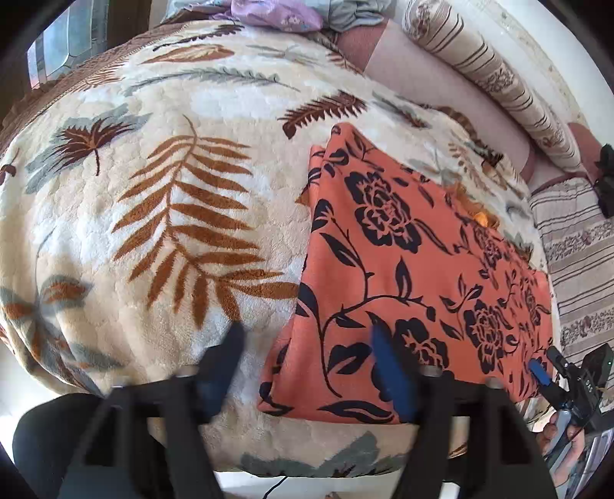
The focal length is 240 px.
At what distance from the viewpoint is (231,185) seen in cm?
16.3

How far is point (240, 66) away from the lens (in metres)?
0.261

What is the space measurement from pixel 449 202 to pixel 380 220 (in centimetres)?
13.7

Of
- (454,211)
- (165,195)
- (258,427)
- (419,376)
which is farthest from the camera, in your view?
(454,211)

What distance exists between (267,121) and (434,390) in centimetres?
26.2

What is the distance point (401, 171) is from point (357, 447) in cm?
25.5

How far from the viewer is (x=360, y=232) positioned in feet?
0.522

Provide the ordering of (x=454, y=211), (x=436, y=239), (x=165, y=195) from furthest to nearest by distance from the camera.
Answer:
1. (x=454, y=211)
2. (x=436, y=239)
3. (x=165, y=195)

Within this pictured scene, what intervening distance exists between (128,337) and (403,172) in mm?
276

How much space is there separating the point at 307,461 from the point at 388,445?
2.54 inches

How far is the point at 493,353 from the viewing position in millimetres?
160

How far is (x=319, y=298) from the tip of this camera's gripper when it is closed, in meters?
0.021

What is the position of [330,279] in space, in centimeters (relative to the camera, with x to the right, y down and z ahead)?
(1.4, 0.9, 13.1)

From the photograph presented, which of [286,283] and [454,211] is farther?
[454,211]

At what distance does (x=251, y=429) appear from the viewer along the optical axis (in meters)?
0.110

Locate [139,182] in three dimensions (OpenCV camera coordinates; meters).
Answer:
(-0.122, -0.059, 0.135)

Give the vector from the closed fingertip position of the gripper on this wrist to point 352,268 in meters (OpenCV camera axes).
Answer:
(0.029, -0.032, 0.011)

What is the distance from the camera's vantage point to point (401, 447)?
0.442ft

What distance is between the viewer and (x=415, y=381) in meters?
0.071

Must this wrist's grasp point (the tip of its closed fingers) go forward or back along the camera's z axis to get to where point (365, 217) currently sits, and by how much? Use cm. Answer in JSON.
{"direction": "forward", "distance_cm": 3.8}

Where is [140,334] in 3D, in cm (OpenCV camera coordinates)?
(-9.1, 3.9, 10.2)

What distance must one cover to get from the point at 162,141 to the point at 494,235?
42.6 cm

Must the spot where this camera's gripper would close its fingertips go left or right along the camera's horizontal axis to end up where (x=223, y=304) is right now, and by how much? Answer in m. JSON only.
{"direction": "left", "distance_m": 0.046}

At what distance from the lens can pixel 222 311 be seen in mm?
125

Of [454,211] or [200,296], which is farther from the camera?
[454,211]

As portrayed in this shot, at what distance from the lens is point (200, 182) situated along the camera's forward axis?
0.499 feet

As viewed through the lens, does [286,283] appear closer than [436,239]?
Yes
